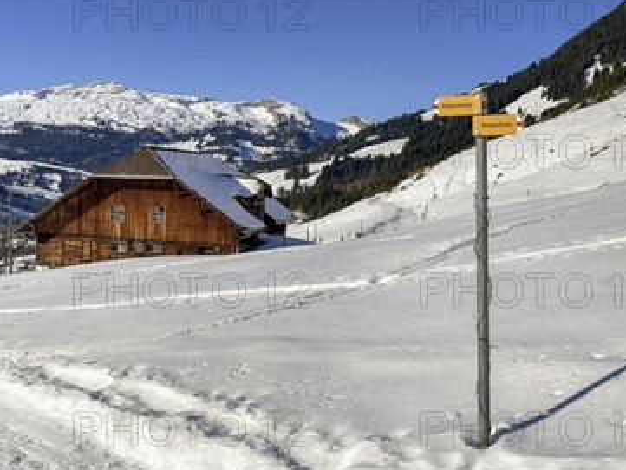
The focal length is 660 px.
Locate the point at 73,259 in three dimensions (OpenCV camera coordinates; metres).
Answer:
(-15.51, 1.57, 41.39)

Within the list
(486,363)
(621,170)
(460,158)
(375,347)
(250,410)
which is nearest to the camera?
(486,363)

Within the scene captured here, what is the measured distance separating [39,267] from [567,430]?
4166 cm

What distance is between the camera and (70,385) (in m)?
9.24

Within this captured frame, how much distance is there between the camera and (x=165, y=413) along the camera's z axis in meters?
7.98

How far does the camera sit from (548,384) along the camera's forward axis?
316 inches

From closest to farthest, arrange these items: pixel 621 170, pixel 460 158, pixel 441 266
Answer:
pixel 441 266 → pixel 621 170 → pixel 460 158

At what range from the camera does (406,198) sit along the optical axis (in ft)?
198

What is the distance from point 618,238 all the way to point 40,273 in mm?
23382

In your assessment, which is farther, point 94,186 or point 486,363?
point 94,186

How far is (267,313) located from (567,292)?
5.75m

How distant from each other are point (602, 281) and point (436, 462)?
797 centimetres

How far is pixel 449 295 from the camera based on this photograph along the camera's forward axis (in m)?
13.8

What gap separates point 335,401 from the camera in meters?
8.00

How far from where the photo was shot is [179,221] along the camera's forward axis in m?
39.4

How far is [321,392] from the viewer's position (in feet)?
27.3

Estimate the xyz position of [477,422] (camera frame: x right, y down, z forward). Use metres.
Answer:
(1.66, 1.90, 6.92)

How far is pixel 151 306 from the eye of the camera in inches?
629

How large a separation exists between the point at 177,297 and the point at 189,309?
210cm

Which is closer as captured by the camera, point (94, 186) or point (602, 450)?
point (602, 450)

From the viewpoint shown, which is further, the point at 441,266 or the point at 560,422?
the point at 441,266

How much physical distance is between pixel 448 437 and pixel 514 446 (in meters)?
0.63

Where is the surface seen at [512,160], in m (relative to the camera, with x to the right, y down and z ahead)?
(15.64, -5.92, 54.24)
